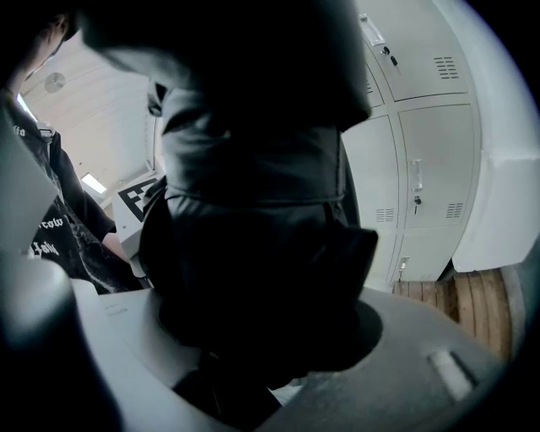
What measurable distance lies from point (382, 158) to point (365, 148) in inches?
2.38

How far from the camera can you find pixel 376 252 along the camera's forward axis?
0.495m

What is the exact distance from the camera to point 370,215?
42.5cm

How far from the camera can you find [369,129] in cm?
27.4

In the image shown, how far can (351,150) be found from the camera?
34.4 centimetres

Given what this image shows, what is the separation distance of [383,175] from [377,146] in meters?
0.098

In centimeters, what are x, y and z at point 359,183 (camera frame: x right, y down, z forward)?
(31.3, -10.8, 38.9)

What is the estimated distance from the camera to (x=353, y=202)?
23.2 centimetres

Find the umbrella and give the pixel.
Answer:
[253, 211]

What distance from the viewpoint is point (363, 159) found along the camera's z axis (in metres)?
0.335

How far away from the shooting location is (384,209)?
1.239ft

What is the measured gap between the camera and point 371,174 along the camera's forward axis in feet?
1.130

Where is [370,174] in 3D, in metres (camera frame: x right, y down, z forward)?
(0.333, -0.132, 0.346)
